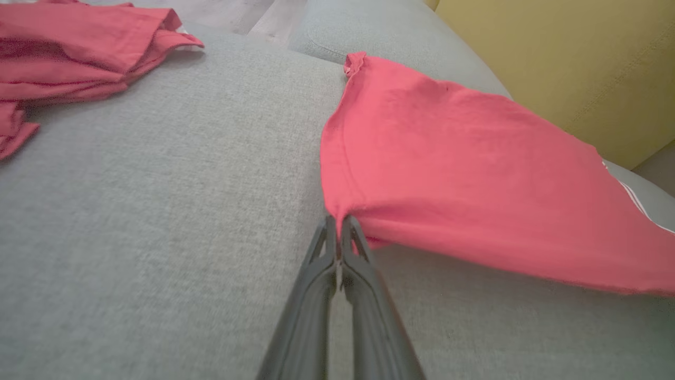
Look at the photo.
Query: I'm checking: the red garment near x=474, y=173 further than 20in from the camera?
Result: No.
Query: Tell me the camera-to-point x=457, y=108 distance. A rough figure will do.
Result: 11in.
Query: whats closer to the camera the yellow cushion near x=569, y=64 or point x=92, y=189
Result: Point x=92, y=189.
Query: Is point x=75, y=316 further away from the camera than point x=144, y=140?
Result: No.
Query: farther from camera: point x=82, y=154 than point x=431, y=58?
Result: No.
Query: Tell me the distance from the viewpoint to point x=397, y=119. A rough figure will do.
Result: 9in.
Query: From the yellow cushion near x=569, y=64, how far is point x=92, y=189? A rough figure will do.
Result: 33in.
